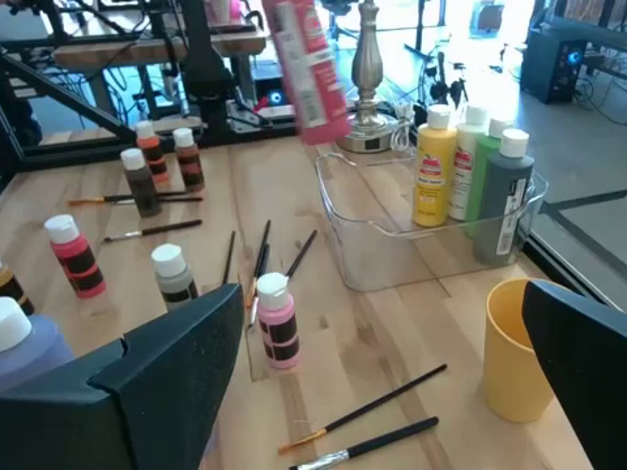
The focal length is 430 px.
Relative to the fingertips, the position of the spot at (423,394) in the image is lower.
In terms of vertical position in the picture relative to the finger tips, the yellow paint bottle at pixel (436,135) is further up.
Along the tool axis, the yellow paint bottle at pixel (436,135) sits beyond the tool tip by 432mm.
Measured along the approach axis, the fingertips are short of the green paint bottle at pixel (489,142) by 406mm.
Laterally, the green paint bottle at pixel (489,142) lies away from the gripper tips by 146mm right.
